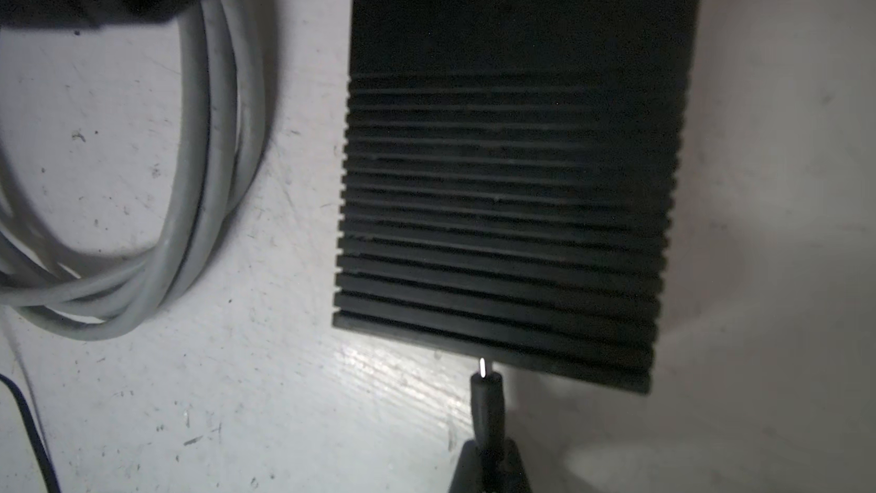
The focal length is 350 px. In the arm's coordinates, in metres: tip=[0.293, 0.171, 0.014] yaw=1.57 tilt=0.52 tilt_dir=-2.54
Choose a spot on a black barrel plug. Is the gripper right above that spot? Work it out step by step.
Black barrel plug: at (487, 398)
Going straight down, the gripper lands at: (490, 448)
Offset right in the picture: about 0.004 m
Offset up in the picture: about 0.020 m
Picture right, in the arm's axes = (cos(yaw), sin(yaw)) = (cos(1.57), sin(1.57)) = (0.001, 1.000)
Picture up, in the arm's axes = (-sin(yaw), cos(yaw)) = (-1.000, 0.001)
Move = offset right * picture right + offset up * picture up = 0.004 * (0.001, 1.000) + 0.020 * (-1.000, 0.001) = (-0.020, 0.004) m
Target = tip + move = (0.293, 0.171) + (-0.020, 0.004) = (0.273, 0.175) m
Distance to move = sqrt((-0.020)^2 + 0.004^2) = 0.02040 m
Lined up (within 0.02 m)? 0.02040 >= 0.02, so no
